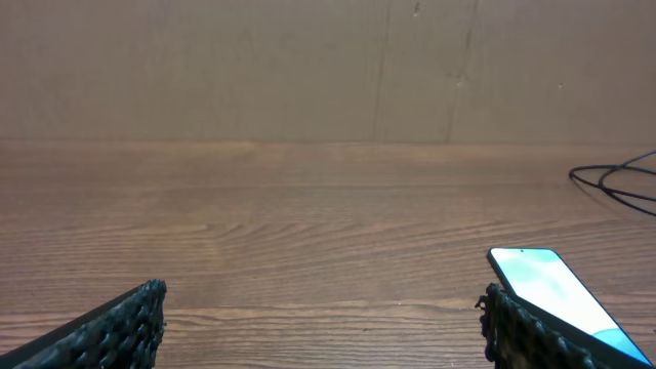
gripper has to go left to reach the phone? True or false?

False

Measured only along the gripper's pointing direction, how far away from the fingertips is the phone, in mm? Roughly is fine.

186 millimeters

